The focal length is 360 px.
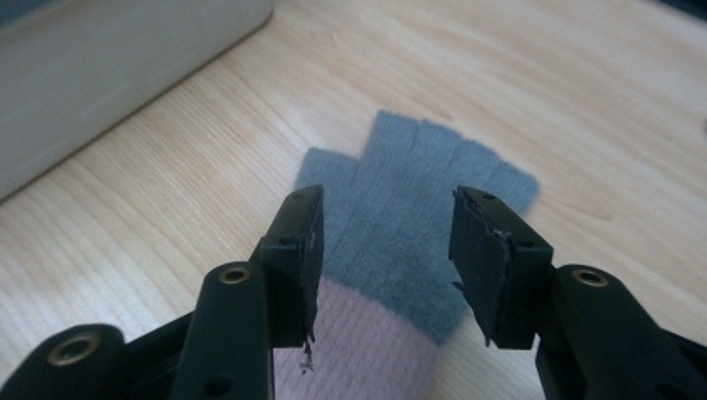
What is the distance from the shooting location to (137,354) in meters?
0.06

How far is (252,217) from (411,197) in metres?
0.08

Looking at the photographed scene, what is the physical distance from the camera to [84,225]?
0.18m

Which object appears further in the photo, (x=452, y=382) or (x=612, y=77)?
(x=612, y=77)

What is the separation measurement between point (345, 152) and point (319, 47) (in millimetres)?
85

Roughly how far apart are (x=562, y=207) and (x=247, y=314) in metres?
0.18

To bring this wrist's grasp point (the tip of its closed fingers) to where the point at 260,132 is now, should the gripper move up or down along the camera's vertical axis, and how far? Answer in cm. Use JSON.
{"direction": "up", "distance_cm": 4.5}

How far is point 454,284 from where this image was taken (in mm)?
165

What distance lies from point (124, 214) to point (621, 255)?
9.84 inches

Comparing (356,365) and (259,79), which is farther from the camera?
(259,79)

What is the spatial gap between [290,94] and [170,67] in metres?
0.07

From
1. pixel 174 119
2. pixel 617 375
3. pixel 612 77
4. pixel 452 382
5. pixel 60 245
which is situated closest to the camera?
pixel 617 375

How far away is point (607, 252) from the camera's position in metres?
0.18

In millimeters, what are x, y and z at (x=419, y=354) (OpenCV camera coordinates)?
(29, 67, 156)

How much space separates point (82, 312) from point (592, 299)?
0.19 meters

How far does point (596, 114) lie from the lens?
21.8 cm

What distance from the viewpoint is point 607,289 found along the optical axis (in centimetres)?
6.3

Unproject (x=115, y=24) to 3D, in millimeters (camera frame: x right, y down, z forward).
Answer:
(-111, -82, 168)

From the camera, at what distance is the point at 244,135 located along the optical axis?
20.6 centimetres

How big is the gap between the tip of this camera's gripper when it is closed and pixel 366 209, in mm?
67

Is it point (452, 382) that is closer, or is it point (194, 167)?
point (452, 382)

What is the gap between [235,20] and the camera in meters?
0.22

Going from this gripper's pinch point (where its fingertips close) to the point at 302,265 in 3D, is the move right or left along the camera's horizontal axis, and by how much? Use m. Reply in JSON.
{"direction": "left", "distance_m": 0.019}

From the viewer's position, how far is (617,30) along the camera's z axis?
25.2 centimetres

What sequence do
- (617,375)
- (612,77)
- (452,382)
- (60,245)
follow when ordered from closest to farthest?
(617,375) < (452,382) < (60,245) < (612,77)

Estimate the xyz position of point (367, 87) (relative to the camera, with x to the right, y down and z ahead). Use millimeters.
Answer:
(9, -69, 224)

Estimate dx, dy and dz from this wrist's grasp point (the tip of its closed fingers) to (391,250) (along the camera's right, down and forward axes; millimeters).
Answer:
(9, 18, 59)
